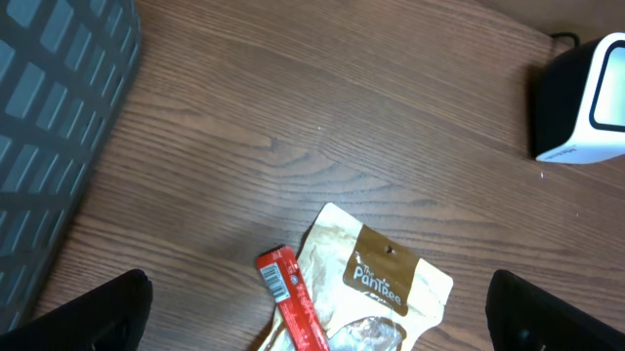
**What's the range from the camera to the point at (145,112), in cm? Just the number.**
29.0

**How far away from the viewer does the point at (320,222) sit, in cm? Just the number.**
30.5

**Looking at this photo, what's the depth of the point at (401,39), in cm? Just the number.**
35.5

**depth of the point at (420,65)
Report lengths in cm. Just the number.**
35.5

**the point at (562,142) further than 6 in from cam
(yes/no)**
yes

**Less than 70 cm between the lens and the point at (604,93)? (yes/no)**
yes

